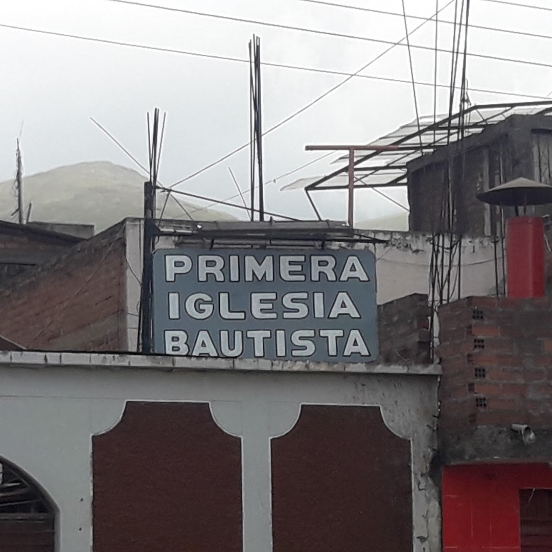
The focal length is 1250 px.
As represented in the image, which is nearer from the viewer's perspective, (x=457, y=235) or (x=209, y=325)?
(x=209, y=325)

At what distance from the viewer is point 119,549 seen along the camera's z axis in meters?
10.5

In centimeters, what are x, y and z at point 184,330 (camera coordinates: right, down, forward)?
(-107, 64, 1456)

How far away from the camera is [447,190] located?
14266 millimetres

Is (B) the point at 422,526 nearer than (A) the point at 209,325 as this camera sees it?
Yes

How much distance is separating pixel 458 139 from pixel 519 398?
6.02 meters

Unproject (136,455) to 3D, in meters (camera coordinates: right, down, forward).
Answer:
(-1.20, 1.54, 10.71)

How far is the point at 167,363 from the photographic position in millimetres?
10891

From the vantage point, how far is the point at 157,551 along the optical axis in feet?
34.9

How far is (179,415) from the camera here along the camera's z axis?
10.9m

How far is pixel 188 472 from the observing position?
35.7ft

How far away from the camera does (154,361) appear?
10.8 meters

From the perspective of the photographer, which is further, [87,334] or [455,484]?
[87,334]

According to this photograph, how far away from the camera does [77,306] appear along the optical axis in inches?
763

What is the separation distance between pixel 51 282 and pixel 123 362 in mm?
9477

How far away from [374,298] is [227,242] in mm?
1876

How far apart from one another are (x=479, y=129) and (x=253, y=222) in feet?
25.6

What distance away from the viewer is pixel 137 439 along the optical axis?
35.2ft

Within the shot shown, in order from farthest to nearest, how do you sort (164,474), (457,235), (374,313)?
(457,235) → (374,313) → (164,474)

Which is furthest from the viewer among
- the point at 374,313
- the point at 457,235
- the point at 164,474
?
the point at 457,235

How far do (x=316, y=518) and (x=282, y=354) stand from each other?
12.5 feet

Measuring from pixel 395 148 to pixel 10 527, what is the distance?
1007 centimetres

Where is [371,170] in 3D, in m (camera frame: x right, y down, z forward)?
(1.66, -1.83, 21.58)
